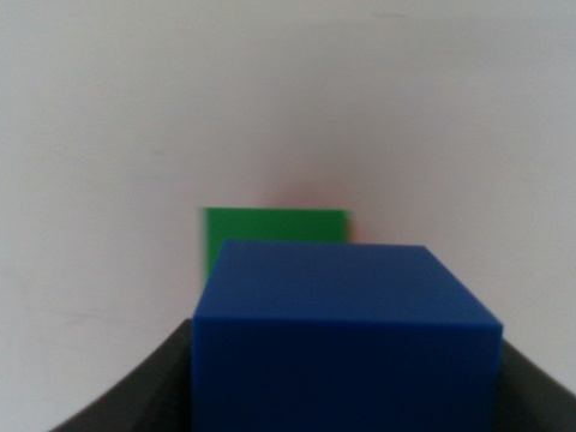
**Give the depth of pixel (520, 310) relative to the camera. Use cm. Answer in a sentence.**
In camera coordinates, pixel (520, 310) has a depth of 27cm.

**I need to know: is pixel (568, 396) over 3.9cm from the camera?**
Yep.

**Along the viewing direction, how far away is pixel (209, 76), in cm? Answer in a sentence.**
Looking through the camera, pixel (209, 76) is about 28cm away.

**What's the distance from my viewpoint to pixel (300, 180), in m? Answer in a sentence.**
Pixel (300, 180) has a depth from the camera of 0.28m.

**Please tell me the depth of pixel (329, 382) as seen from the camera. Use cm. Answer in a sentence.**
Pixel (329, 382) has a depth from the camera of 10cm.

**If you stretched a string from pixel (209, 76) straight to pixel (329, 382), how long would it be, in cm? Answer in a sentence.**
The direct distance between pixel (209, 76) and pixel (329, 382) works out to 21cm.

